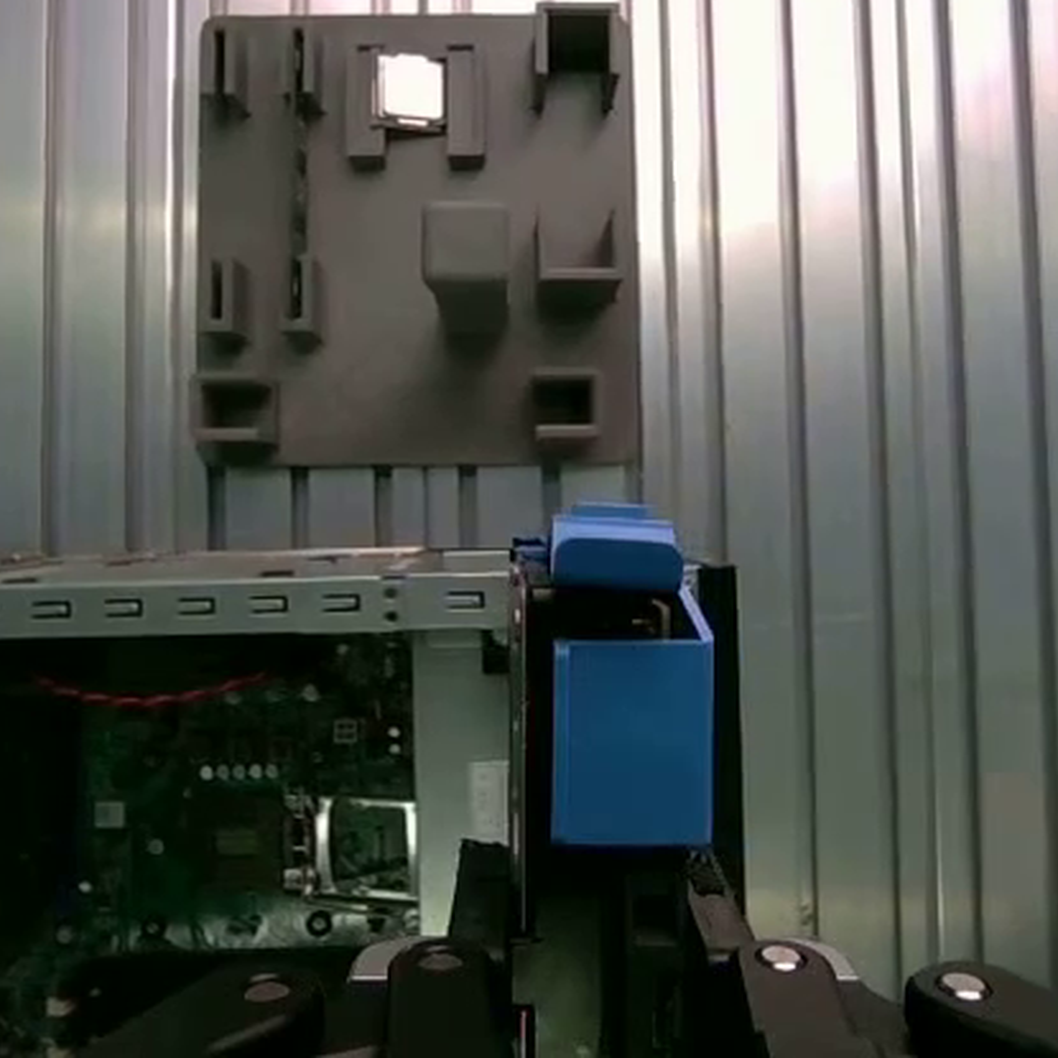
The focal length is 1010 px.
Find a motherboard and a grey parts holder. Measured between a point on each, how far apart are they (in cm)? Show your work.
Motherboard: pixel (200, 796), depth: about 45.3 cm
Grey parts holder: pixel (345, 189), depth: about 47.6 cm
Difference in the image plane: about 28.6 cm
Depth difference = 47.6 - 45.3 = 2.3 cm
Distance = sqrt(difference in the image plane^2 + depth difference^2) = sqrt(28.6^2 + 2.3^2) = 28.7 cm
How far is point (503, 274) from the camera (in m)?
0.340
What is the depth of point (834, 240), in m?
0.488
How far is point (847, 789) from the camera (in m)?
0.476
